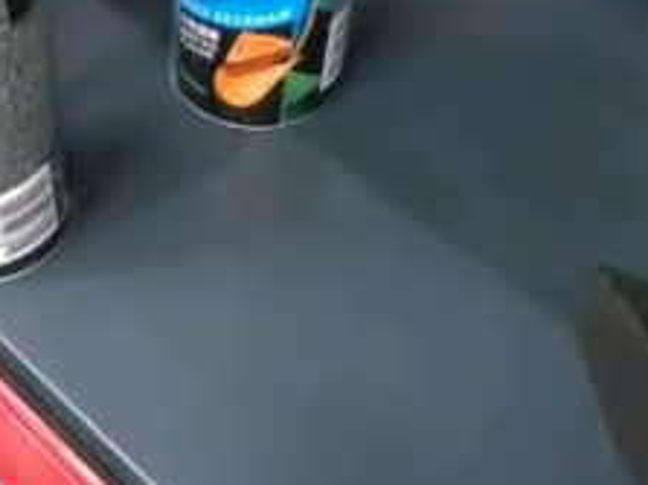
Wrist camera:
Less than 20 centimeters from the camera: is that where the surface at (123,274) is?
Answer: No
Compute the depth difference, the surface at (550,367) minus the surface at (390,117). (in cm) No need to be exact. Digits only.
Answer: -6
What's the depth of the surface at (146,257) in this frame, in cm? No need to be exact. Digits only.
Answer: 33
